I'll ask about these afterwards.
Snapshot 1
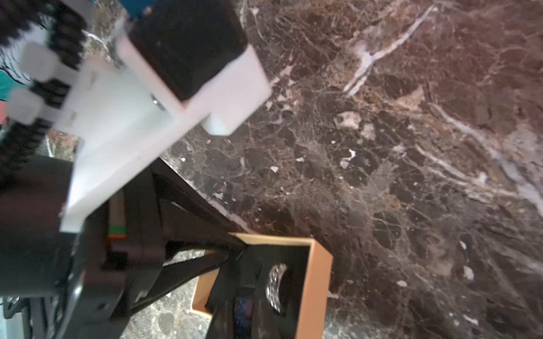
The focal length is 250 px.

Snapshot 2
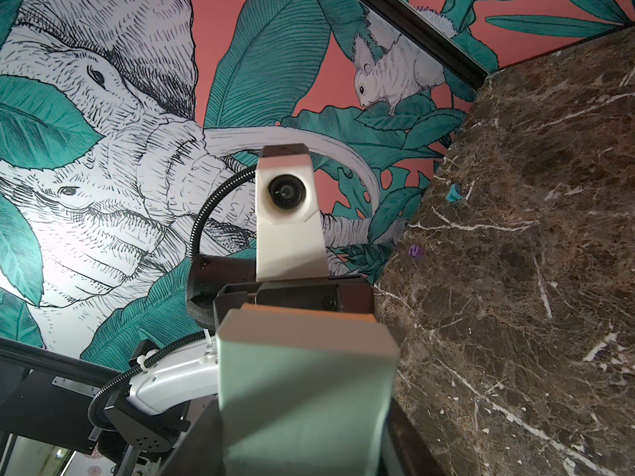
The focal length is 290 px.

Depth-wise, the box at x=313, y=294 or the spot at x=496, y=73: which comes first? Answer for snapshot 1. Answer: The box at x=313, y=294
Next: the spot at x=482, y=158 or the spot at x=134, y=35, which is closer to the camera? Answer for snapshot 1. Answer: The spot at x=134, y=35
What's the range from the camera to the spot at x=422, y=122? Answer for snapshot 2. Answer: 68.7 cm
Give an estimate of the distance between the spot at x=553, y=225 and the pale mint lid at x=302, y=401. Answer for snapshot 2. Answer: 46.5 cm
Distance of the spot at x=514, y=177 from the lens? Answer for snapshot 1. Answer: 13.9 cm
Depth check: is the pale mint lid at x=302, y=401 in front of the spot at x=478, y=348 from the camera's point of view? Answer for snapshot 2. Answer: Yes
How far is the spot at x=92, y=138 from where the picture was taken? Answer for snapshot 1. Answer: 8.2 cm
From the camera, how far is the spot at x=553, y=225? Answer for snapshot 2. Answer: 41.4 cm
